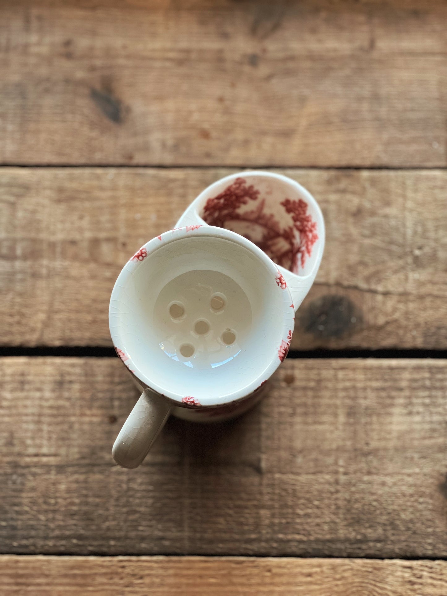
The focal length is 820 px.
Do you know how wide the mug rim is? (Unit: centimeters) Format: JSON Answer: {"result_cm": 8.7}
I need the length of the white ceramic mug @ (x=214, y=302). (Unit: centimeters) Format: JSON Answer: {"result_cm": 16.6}
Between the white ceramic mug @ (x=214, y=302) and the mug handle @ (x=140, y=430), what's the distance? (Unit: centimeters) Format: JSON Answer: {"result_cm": 7.9}
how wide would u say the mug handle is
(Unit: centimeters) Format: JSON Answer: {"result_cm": 1.6}
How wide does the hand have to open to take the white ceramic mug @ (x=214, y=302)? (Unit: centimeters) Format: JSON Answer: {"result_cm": 9.0}
